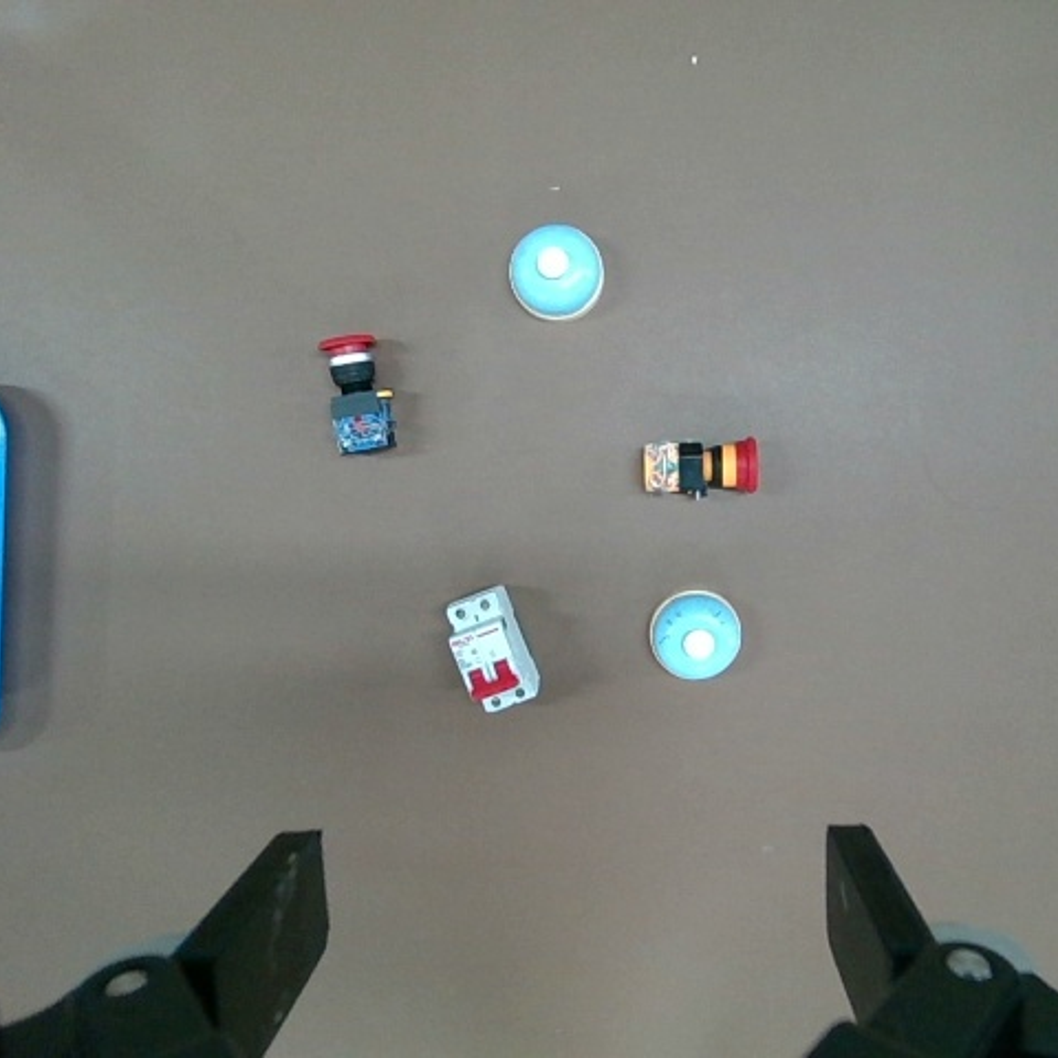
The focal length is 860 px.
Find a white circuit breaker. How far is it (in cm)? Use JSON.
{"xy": [497, 666], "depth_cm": 54.6}
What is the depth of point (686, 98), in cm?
57.8
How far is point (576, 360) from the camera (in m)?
0.594
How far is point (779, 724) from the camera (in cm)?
61.6
